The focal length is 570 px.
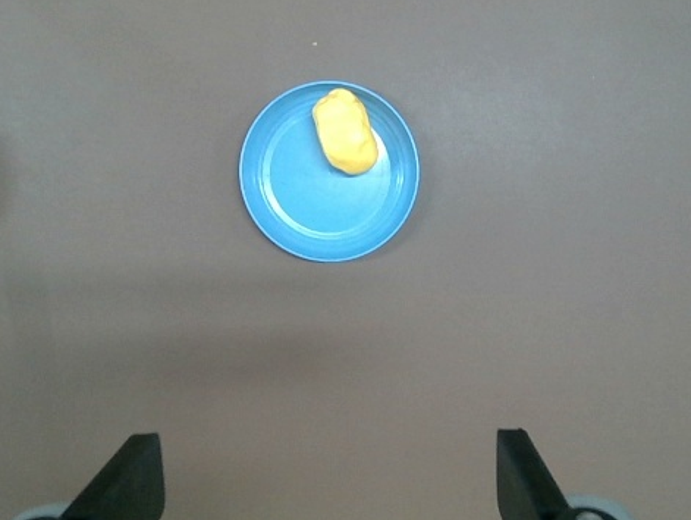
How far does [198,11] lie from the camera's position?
0.627m

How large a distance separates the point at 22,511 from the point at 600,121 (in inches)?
32.50

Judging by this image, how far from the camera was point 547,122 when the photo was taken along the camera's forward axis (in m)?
0.625

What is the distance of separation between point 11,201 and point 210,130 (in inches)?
9.75

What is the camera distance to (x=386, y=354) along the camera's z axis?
2.190ft

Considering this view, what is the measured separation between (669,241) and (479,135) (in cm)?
25.2

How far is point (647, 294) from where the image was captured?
64.4 cm

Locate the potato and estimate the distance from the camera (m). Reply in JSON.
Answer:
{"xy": [345, 132], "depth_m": 0.588}

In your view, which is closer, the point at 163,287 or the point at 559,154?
the point at 559,154

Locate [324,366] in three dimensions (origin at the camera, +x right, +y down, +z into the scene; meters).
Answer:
(-0.023, 0.124, 0.673)

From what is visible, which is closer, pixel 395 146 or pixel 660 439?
pixel 395 146

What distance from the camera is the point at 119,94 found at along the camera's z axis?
643 millimetres

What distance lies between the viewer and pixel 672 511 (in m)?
0.678

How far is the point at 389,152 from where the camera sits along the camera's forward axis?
2.063 feet

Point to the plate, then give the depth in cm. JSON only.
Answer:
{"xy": [322, 209], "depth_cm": 64.0}

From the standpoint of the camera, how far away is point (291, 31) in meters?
0.626

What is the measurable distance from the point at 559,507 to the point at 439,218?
54.3 centimetres

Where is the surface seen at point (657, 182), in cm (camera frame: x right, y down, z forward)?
(35.6, -8.8, 62.7)
